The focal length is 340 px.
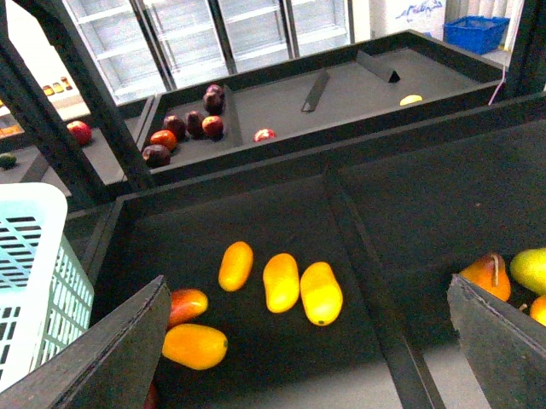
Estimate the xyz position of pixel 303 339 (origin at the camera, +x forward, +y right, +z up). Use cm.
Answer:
(54.1, 4.7, -20.9)

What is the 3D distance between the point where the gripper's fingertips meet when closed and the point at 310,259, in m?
0.575

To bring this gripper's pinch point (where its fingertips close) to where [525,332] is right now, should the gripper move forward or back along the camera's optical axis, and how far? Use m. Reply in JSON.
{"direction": "back", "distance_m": 0.028}

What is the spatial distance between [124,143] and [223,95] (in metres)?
0.639

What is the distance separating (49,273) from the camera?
0.273m

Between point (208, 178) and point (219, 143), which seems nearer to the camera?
point (208, 178)

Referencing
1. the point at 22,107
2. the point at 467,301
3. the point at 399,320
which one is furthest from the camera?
the point at 22,107

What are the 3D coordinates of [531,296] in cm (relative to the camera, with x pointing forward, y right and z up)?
(50.0, 38.2, -13.1)

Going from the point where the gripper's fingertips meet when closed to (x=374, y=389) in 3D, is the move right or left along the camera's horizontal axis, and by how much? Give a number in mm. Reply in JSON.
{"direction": "right", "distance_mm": 131}

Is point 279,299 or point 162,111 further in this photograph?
point 162,111

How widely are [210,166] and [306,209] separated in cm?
31.0

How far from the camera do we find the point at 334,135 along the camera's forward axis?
921mm

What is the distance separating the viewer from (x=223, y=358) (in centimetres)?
53.8

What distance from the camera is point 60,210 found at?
0.304 metres

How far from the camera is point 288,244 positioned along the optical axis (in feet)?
2.328

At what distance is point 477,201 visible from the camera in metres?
0.697

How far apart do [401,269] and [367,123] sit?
0.464m

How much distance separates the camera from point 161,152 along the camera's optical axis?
1.070 m

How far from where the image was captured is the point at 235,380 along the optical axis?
0.509 metres

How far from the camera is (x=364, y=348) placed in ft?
1.677

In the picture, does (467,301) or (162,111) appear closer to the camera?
(467,301)

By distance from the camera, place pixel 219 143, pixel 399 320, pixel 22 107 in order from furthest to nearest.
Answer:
pixel 219 143
pixel 22 107
pixel 399 320

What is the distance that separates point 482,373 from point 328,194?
2.370ft

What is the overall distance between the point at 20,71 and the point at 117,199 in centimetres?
33.9

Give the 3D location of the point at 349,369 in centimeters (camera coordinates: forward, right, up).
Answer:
(49.3, 11.0, -23.5)

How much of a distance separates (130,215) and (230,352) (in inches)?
19.56

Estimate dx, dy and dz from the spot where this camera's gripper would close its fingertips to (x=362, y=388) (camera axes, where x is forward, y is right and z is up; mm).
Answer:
(371, 116, -229)
